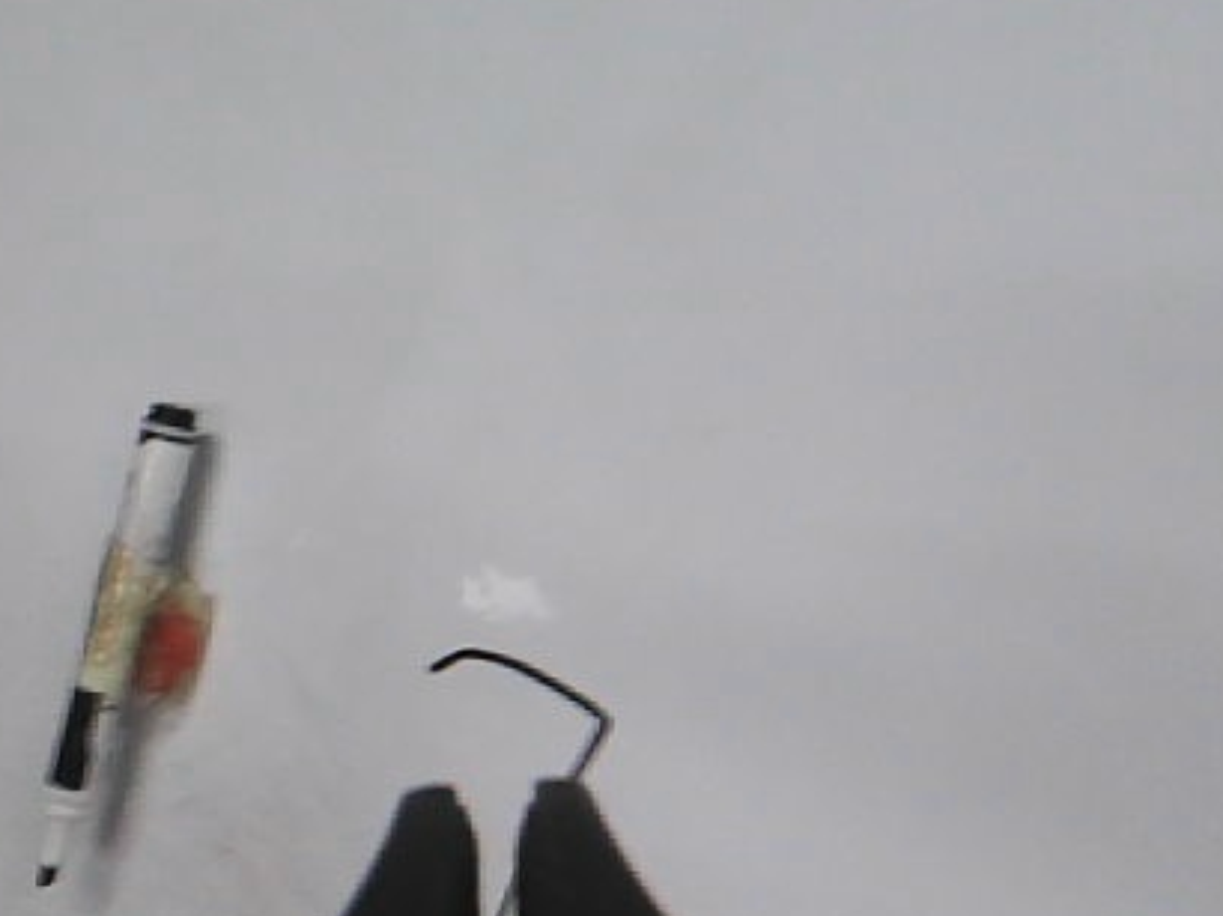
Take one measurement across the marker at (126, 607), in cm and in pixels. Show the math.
Actual size ~ 13.9 cm
Edges: (48, 883), (182, 410)
Apparent size = sqrt((182 - 48)**2 + (883 - 410)**2) = 492 px
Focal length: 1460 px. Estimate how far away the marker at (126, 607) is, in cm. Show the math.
Depth = focal length * actual size / apparent size = 1460 * 13.9 / 492 = 41.2 cm
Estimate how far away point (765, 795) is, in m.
0.328
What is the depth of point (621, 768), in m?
0.347
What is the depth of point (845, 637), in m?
0.319
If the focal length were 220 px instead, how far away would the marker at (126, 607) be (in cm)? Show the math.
Depth = focal length * actual size / apparent size = 220 * 13.9 / 492 = 6.2 cm
